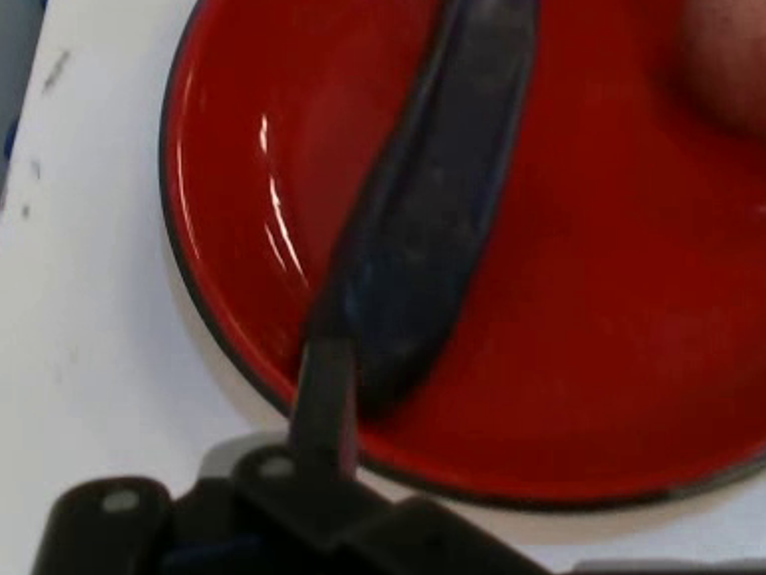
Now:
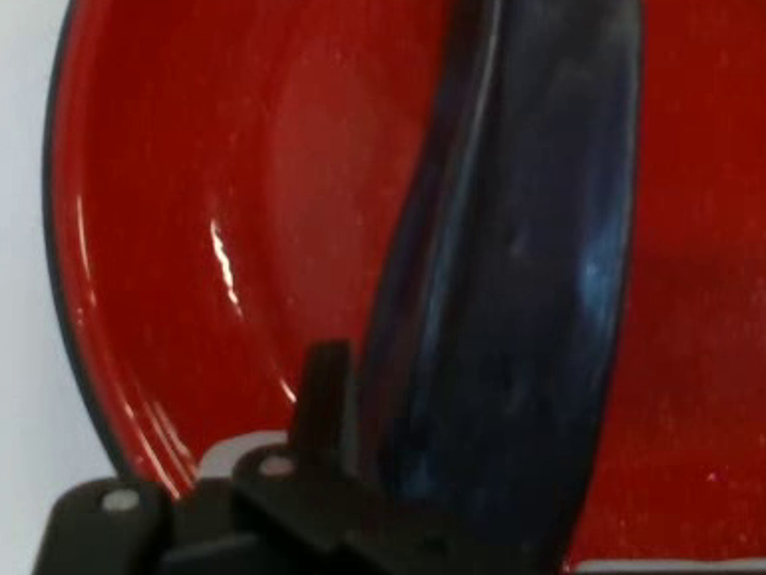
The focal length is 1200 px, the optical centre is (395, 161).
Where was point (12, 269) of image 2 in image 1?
[129, 176]
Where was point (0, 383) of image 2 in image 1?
[112, 243]
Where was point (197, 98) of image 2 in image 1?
[261, 82]
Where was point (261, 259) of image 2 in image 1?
[286, 185]
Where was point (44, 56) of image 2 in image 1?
[167, 49]
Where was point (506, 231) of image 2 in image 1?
[429, 165]
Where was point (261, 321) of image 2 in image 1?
[280, 221]
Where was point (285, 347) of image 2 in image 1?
[293, 238]
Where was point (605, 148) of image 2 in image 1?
[496, 128]
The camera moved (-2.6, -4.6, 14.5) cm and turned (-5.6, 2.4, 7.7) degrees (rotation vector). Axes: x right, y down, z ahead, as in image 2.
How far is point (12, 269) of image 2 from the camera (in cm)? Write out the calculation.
Same point in image 1: (129, 176)
Lens distortion: small
Without the rotation = (129, 176) rotated by (5.6, -2.4, -7.7) degrees = (72, 98)
Parallax in y = 98 - 269 = -171 px
Pixels from centre = 98 - 161 = -63 px
Depth = (focal length * move down - pixels from centre * move ahead) / parallax = (1200 * (-4.6) - (-63) * 14.5) / (-171) = (-5520 - (-913.5)) / (-171) = -4606.5 / (-171) = 26.9 cm
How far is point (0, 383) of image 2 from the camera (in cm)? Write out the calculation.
Same point in image 1: (112, 243)
Lens distortion: small
Without the rotation = (112, 243) rotated by (5.6, -2.4, -7.7) degrees = (65, 167)
Parallax in y = 167 - 383 = -216 px
Pixels from centre = 167 - 161 = 6 px
Depth = (focal length * move down - pixels from centre * move ahead) / parallax = (1200 * (-4.6) - 6 * 14.5) / (-216) = (-5520 - 87) / (-216) = -5607 / (-216) = 26.0 cm
